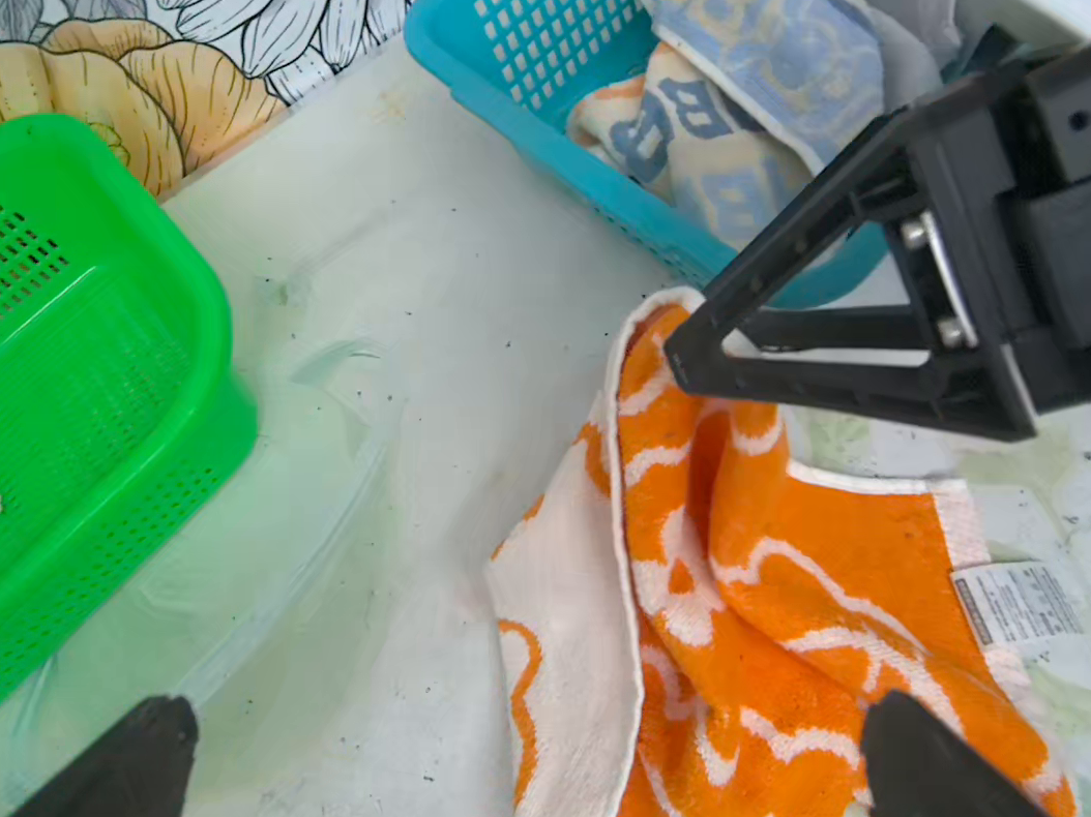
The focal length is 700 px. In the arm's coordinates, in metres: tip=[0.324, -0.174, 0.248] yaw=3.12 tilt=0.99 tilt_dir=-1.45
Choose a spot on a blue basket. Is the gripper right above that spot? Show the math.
Blue basket: at (529, 26)
Spot straight below the gripper: (633, 754)
Gap right in the picture: about -0.031 m
Gap up in the picture: about 0.353 m
Picture right, in the arm's axes = (cos(yaw), sin(yaw)) = (cos(3.12), sin(3.12)) = (-1.000, 0.022)
Picture up, in the arm's axes = (-sin(yaw), cos(yaw)) = (-0.022, -1.000)
Move = gap right * picture right + gap up * picture up = -0.031 * (-1.000, 0.022) + 0.353 * (-0.022, -1.000) = (0.023, -0.354) m
Target = tip + move = (0.324, -0.174) + (0.023, -0.354) = (0.347, -0.528) m
Distance to move = sqrt(0.023^2 + (-0.354)^2) = 0.355 m
Lined up (within 0.02 m)? 0.355 >= 0.02, so no
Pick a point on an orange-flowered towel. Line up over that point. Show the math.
Orange-flowered towel: at (723, 591)
Spot straight below the gripper: (633, 754)
Gap right in the picture: about 0.037 m
Gap up in the picture: about 0.047 m
Picture right, in the arm's axes = (cos(yaw), sin(yaw)) = (cos(3.12), sin(3.12)) = (-1.000, 0.022)
Picture up, in the arm's axes = (-sin(yaw), cos(yaw)) = (-0.022, -1.000)
Move = gap right * picture right + gap up * picture up = 0.037 * (-1.000, 0.022) + 0.047 * (-0.022, -1.000) = (-0.038, -0.046) m
Target = tip + move = (0.324, -0.174) + (-0.038, -0.046) = (0.286, -0.220) m
Distance to move = sqrt((-0.038)^2 + (-0.046)^2) = 0.060 m
Lined up before the move (within 0.02 m)? 0.060 >= 0.02, so no
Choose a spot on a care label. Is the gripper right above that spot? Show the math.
Care label: at (1020, 604)
Spot straight below the gripper: (633, 754)
Gap right in the picture: about 0.160 m
Gap up in the picture: about 0.049 m
Picture right, in the arm's axes = (cos(yaw), sin(yaw)) = (cos(3.12), sin(3.12)) = (-1.000, 0.022)
Picture up, in the arm's axes = (-sin(yaw), cos(yaw)) = (-0.022, -1.000)
Move = gap right * picture right + gap up * picture up = 0.160 * (-1.000, 0.022) + 0.049 * (-0.022, -1.000) = (-0.161, -0.045) m
Target = tip + move = (0.324, -0.174) + (-0.161, -0.045) = (0.163, -0.219) m
Distance to move = sqrt((-0.161)^2 + (-0.045)^2) = 0.167 m
Lined up (within 0.02 m)? 0.167 >= 0.02, so no
